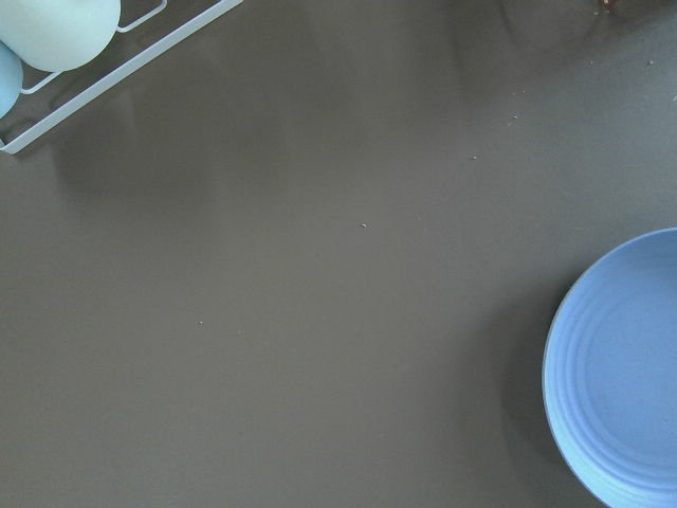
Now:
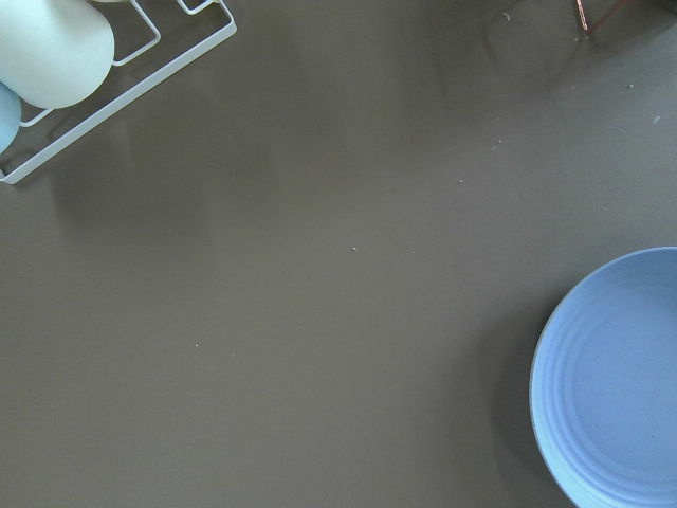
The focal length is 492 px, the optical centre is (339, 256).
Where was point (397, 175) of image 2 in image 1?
[409, 150]
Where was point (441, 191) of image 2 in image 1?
[454, 167]
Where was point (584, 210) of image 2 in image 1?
[600, 189]
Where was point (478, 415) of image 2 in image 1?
[488, 397]
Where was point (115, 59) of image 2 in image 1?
[120, 25]
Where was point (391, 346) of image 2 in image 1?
[401, 325]
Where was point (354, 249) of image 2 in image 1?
[364, 225]
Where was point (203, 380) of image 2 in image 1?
[208, 357]
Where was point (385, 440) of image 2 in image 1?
[393, 421]
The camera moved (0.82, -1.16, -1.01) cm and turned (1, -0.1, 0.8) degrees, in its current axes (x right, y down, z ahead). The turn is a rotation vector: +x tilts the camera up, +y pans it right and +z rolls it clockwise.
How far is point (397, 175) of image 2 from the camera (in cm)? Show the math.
Match in image 1: (409, 150)
Lens distortion: small
Without the rotation = (409, 150) rotated by (-1, 0.1, -0.8) degrees = (408, 158)
Shift in y = 158 - 175 = -17 px
Pixels from centre = 158 - 256 = -98 px
Depth = (focal length * move down - pixels from centre * move ahead) / shift = (492 * (-1.16) - (-98) * (-1.01)) / (-17) = (-570.72 - 98.98) / (-17) = -669.7 / (-17) = 39.4 cm
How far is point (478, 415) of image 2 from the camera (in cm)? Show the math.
Match in image 1: (488, 397)
Lens distortion: small
Without the rotation = (488, 397) rotated by (-1, 0.1, -0.8) degrees = (492, 404)
Shift in x = 492 - 478 = 14 px
Pixels from centre = 492 - 339 = 153 px
Depth = (focal length * move right - pixels from centre * move ahead) / shift = (492 * 0.82 - 153 * (-1.01)) / 14 = (403.44 - (-154.53)) / 14 = 557.97 / 14 = 39.9 cm
